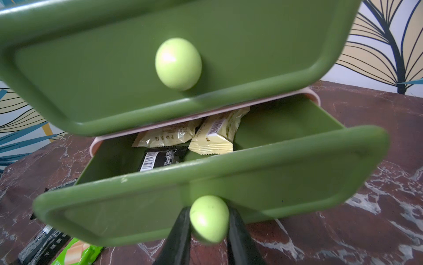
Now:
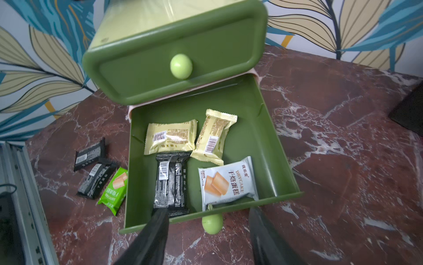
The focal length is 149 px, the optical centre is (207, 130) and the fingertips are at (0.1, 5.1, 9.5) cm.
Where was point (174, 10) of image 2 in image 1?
out of view
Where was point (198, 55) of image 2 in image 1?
[214, 47]
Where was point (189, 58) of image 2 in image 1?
[197, 50]
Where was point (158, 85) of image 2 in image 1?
[137, 101]
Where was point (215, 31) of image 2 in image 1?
out of view
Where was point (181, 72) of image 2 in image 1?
[178, 74]
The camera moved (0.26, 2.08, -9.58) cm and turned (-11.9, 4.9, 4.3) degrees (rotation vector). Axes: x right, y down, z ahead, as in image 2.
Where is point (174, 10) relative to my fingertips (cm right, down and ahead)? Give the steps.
Match in image 1: out of view, so can't triangulate
Depth ≈ 16.0 cm
Right of the camera ≈ -3.6 cm
Down from the camera ≈ -12.1 cm
From the fingertips = (right, down, depth) - fingertips = (-3.6, -12.1, 16.0) - (0.1, 5.1, 9.5) = (-3.7, -17.2, 6.5) cm
Would closing now pinch that exact spot? no
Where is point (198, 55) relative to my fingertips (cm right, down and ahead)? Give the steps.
Match in image 1: (214, 47)
Lens distortion: small
With the camera's turn undone = (214, 47) rotated by (11.9, -4.9, -4.3) degrees = (193, 0)
Disparity in y = 0 - 55 = -55 px
Pixels from centre = 0 - 130 = -130 px
Depth = (focal length * move down - pixels from centre * move ahead) / disparity = (149 * 2.08 - (-130) * (-9.58)) / (-55) = (309.92 - 1245.4) / (-55) = -935.48 / (-55) = 17.0 cm
Right of the camera ≈ -1.1 cm
Down from the camera ≈ -8.0 cm
From the fingertips = (right, down, depth) - fingertips = (-1.1, -8.0, 17.0) - (0.1, 5.1, 9.5) = (-1.2, -13.1, 7.5) cm
Would closing now pinch that exact spot? no
